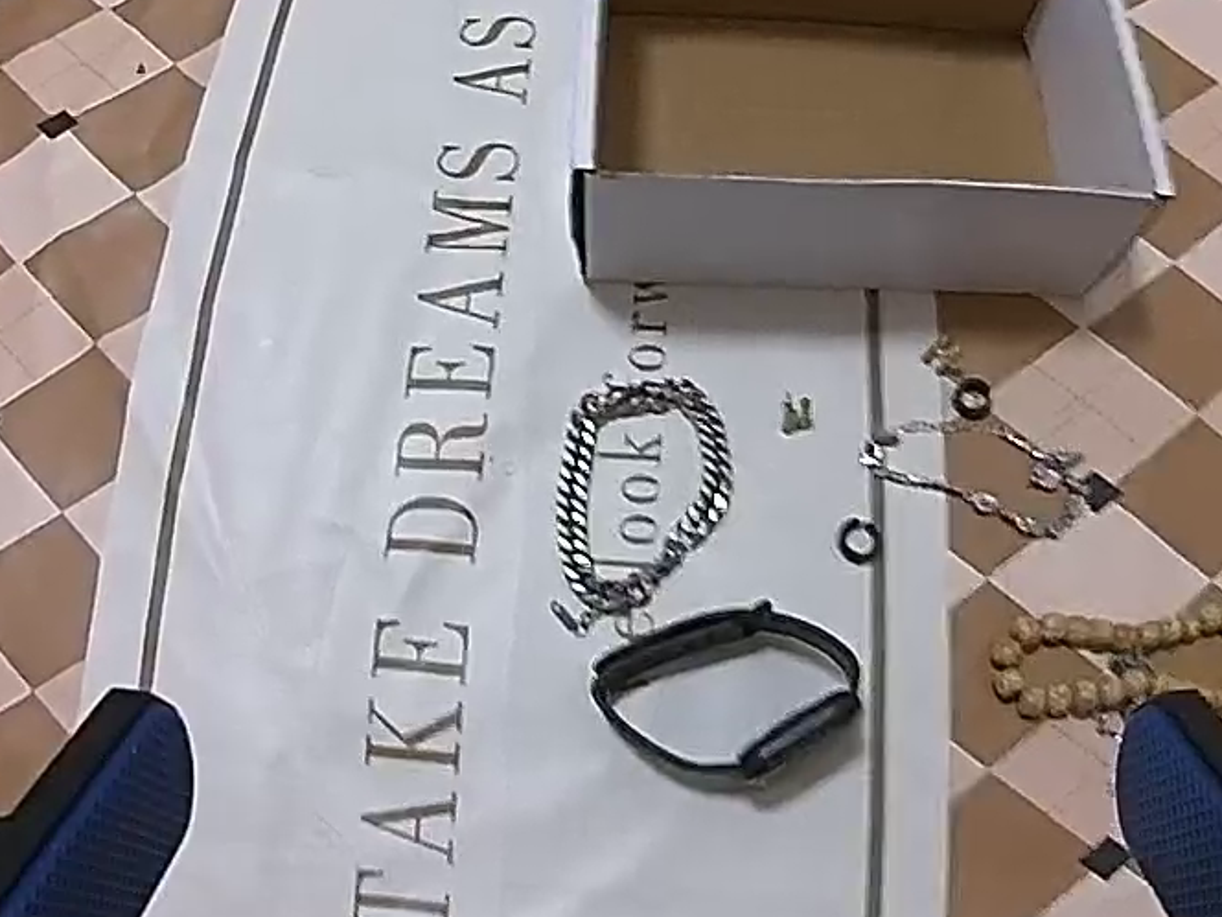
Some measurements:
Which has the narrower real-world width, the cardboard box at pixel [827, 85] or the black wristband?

black wristband

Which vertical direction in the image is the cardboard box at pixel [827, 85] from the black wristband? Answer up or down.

up

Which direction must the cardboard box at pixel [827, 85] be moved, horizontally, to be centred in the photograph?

left

